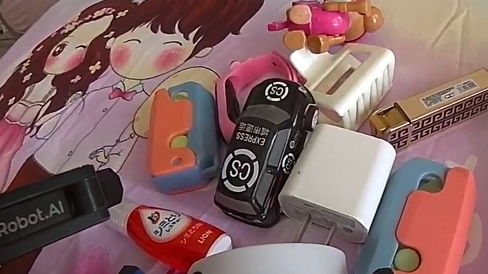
**Question:** To crop the black toy car out of the photo while keeping the white charger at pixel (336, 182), which edge should you trim from: bottom or top?
[a] top
[b] bottom
**Answer:** a

**Question:** Would the white charger be cut away before the middle if you cropped the photo bit by bit from its right side?
[a] yes
[b] no
**Answer:** a

**Question:** To tow the white charger closer to the centre of the photo, which side of it should the rope be tied to, left or right?
[a] left
[b] right
**Answer:** a

